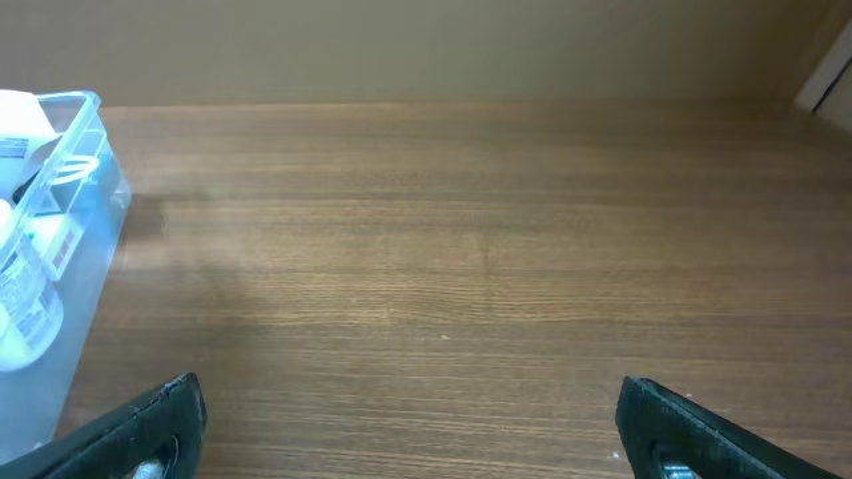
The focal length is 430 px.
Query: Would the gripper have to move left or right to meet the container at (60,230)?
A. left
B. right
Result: A.
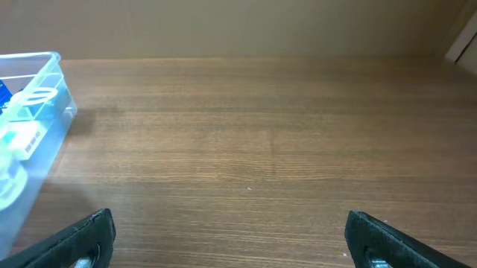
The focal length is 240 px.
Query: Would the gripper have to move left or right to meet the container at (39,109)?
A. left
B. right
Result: A.
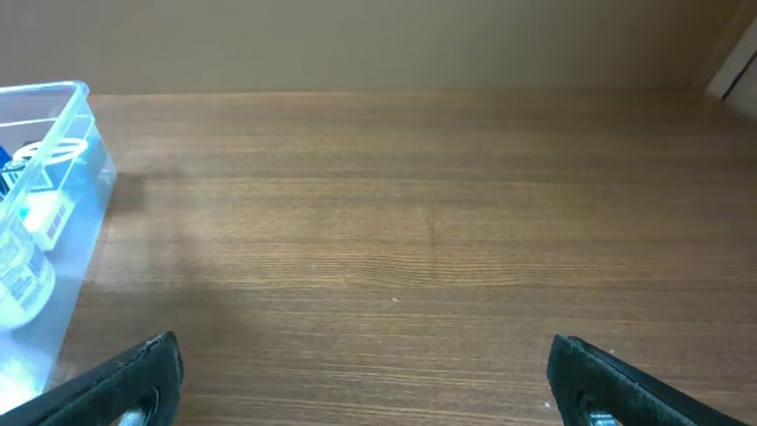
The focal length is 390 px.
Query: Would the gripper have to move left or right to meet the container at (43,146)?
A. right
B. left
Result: B.
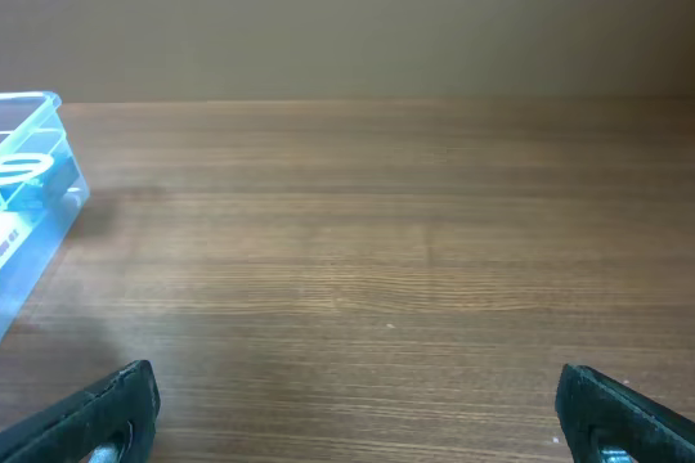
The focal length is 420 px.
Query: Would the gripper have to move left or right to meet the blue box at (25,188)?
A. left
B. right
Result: A.
